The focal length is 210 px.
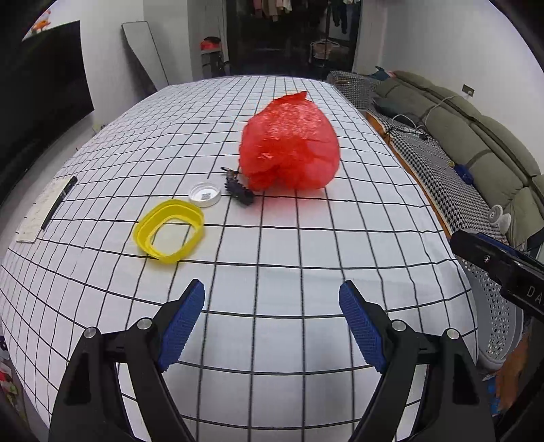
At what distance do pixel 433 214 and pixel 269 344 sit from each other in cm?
27.2

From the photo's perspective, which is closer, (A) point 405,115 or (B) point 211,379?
(B) point 211,379

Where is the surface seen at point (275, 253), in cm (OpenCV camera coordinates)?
(0.3, 2.4, 19.7)

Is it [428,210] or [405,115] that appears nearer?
[428,210]

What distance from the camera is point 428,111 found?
4.280 ft

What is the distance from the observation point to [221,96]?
21.90 inches

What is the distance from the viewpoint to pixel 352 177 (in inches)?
11.04

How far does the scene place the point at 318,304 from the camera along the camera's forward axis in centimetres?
16.5

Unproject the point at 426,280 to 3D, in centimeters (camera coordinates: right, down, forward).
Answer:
(16.6, 5.7, 17.5)

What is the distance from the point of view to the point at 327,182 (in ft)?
0.751

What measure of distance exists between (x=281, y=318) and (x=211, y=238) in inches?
4.13

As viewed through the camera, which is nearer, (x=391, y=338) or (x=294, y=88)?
(x=391, y=338)

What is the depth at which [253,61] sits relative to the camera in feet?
8.909

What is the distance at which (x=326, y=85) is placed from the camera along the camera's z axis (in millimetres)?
718

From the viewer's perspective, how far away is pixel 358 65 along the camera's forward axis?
2568 mm

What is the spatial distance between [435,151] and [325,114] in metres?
1.182

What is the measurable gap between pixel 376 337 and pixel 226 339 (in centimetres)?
11.8

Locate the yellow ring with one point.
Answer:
[169,233]
